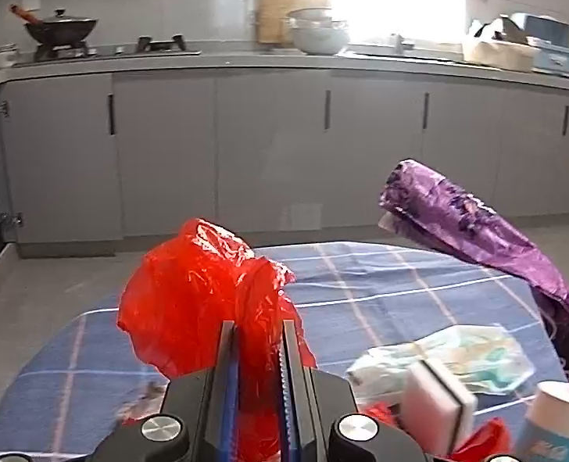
the surface at (415,302) distance to camera	1.6 feet
the surface at (331,227) distance to camera	6.5 feet
the surface at (209,311) distance to camera	0.4 feet
the surface at (397,72) distance to camera	5.9 feet
the surface at (372,202) distance to camera	6.5 feet
the surface at (560,218) distance to camera	7.5 feet
